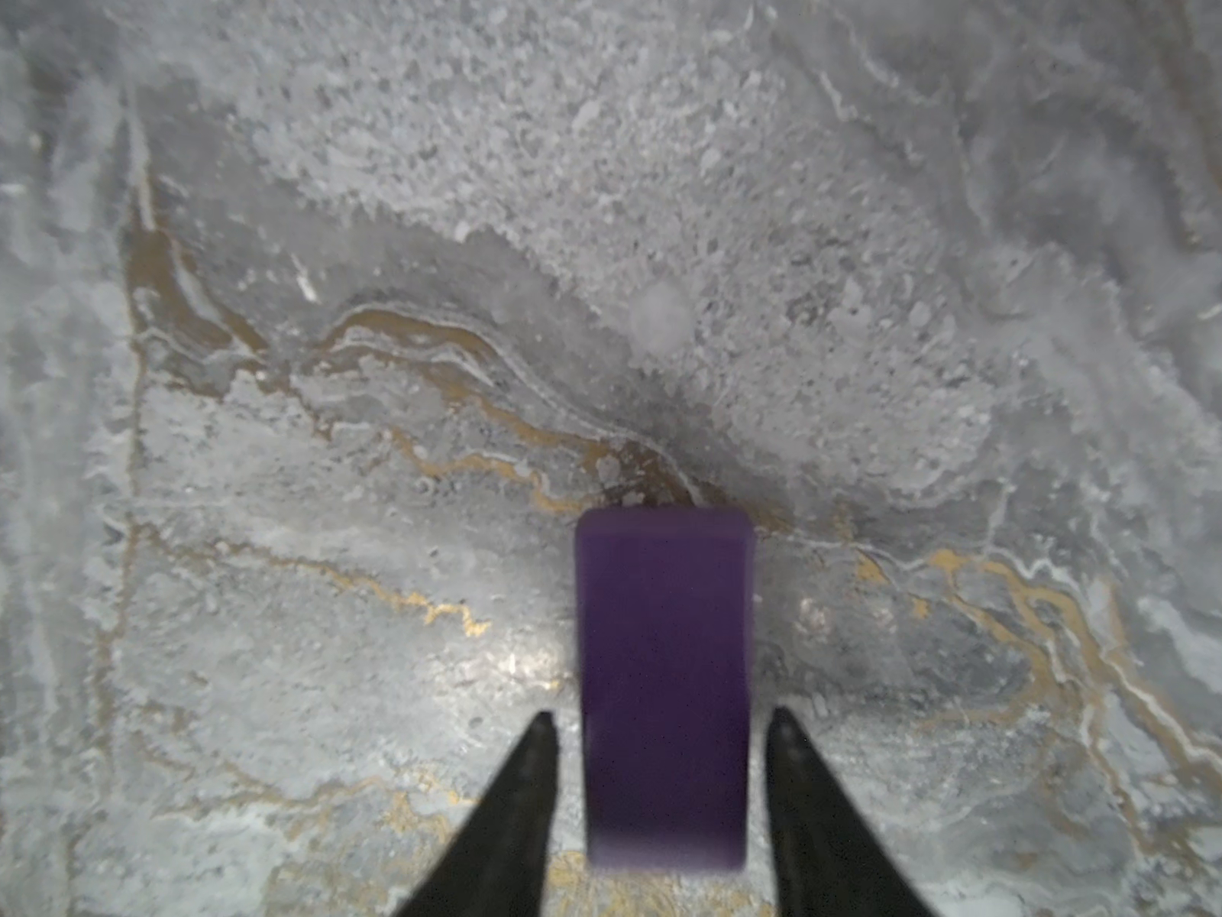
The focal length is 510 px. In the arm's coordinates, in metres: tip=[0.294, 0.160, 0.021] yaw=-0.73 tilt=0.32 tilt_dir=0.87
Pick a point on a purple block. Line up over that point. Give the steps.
Purple block: at (664, 636)
Where the gripper would land: (672, 742)
Error right in the picture ≈ -0.001 m
Error up in the picture ≈ 0.024 m
Picture right, in the arm's axes = (cos(yaw), sin(yaw)) = (cos(-0.73), sin(-0.73)) = (0.745, -0.667)
Picture up, in the arm's axes = (-sin(yaw), cos(yaw)) = (0.667, 0.745)
Move = error right × picture right + error up × picture up = -0.001 × (0.745, -0.667) + 0.024 × (0.667, 0.745) = (0.015, 0.019) m
Target = tip + move = (0.294, 0.160) + (0.015, 0.019) = (0.309, 0.179) m
Distance to move = √(0.015² + 0.019²) = 0.024 m
Already lined up (within 0.02 m)? 0.024 ≥ 0.02, so no
